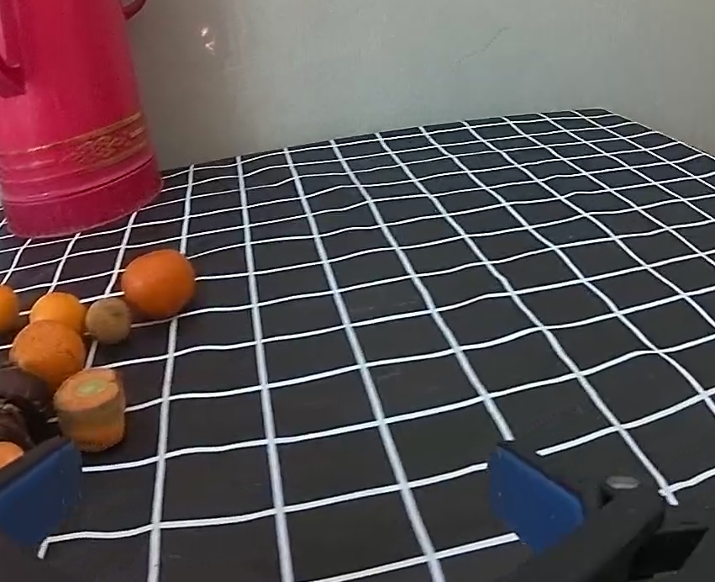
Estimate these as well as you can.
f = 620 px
Between the bench at pixel (554, 315) and the red thermos at pixel (50, 46), the one more in the foreground is the bench.
The z-distance from the camera to the surface at (365, 128) is 0.629 m.
The front-to-back separation from the surface at (548, 323) back to the surface at (182, 224) is 0.155 m.
The Euclidean distance from the red thermos at pixel (50, 46) to the surface at (182, 224) measures 0.174 m.
Of the surface at (668, 15) and the surface at (439, 366), nearest the camera position is the surface at (439, 366).
